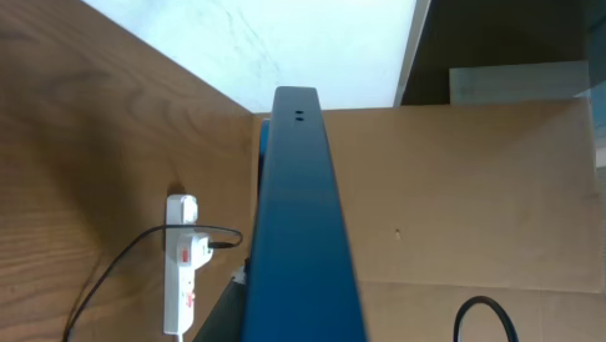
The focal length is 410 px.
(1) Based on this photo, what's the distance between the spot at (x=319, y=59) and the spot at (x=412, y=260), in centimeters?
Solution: About 54.4 centimeters.
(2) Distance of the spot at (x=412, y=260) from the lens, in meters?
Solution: Roughly 0.948 meters.
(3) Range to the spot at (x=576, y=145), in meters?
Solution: I'd estimate 0.889 meters.
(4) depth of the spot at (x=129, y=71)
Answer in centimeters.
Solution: I'd estimate 50.4 centimeters.
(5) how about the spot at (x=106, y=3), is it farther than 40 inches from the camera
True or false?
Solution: false
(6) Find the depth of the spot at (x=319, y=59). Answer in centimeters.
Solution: Its depth is about 62.4 centimeters.
